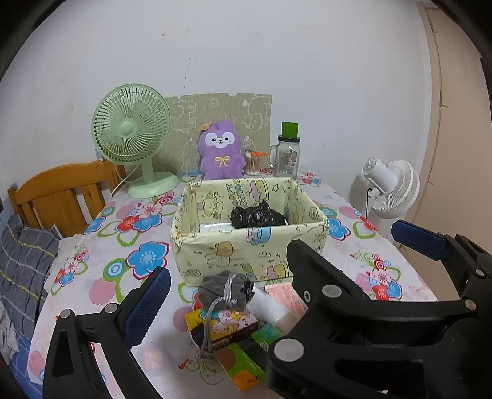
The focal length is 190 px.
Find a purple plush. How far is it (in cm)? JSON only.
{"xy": [220, 151], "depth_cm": 53.6}
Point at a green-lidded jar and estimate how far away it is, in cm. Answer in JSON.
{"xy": [288, 154], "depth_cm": 55.6}
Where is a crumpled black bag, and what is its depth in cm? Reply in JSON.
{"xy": [257, 216], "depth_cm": 31.9}
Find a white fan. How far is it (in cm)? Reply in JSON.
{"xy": [390, 191], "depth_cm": 63.5}
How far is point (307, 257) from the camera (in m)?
0.09
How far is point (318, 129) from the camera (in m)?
0.67
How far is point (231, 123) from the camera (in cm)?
59.1
